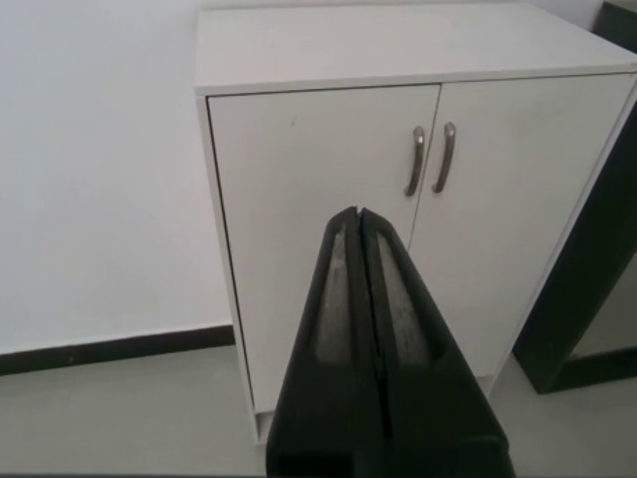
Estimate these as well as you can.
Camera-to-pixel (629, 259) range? 722 mm
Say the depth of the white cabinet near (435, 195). 556 mm
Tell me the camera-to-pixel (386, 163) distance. 508 mm
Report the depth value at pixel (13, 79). 631 mm
